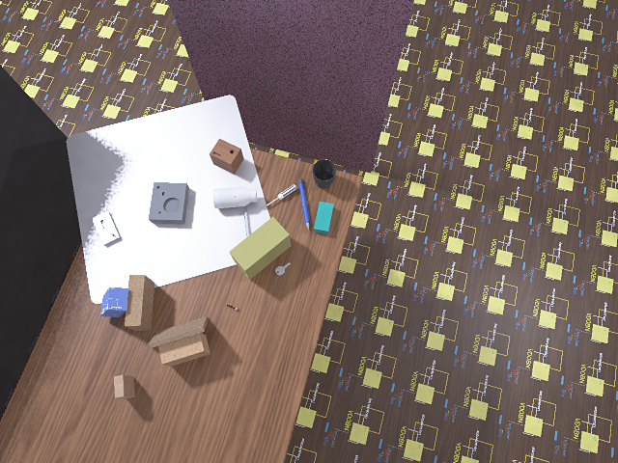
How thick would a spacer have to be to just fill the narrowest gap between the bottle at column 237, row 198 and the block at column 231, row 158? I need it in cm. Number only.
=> 4.7
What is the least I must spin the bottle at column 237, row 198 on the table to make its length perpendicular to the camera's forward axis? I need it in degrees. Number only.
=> 5
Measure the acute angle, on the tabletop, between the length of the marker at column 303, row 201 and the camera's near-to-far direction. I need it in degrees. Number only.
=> 8
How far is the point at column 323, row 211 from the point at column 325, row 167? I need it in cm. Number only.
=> 11.5
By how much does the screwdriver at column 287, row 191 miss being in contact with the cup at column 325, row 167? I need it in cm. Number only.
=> 4.5
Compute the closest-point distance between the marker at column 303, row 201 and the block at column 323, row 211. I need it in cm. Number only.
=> 1.2
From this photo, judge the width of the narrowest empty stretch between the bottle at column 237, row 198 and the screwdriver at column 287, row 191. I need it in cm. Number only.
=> 2.1
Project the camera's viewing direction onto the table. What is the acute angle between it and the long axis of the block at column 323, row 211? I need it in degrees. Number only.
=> 13
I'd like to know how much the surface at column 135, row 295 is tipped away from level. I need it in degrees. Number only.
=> 0
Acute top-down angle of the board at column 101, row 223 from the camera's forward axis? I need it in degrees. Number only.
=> 27
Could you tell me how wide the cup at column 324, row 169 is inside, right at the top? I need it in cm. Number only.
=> 5.4
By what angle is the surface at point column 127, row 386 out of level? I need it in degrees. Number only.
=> 89
